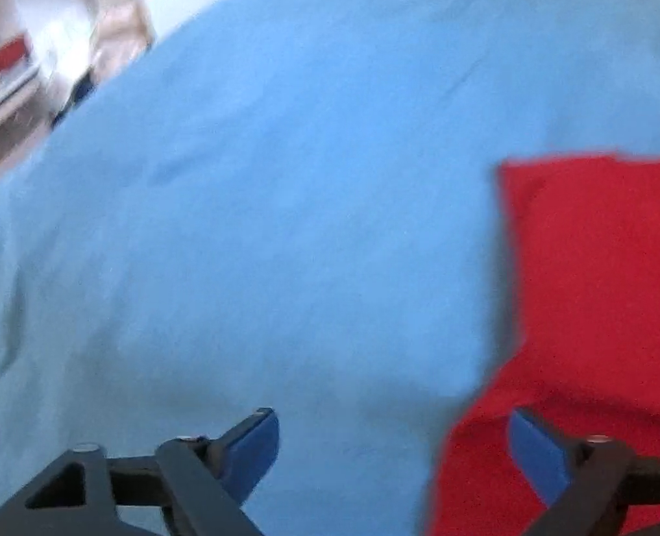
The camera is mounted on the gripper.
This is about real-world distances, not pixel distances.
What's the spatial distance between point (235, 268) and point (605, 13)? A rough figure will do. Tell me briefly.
~50cm
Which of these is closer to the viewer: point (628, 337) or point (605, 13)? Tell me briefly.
Looks like point (628, 337).
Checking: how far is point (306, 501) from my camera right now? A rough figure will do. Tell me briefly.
15cm.
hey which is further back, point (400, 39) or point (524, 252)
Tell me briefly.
point (400, 39)
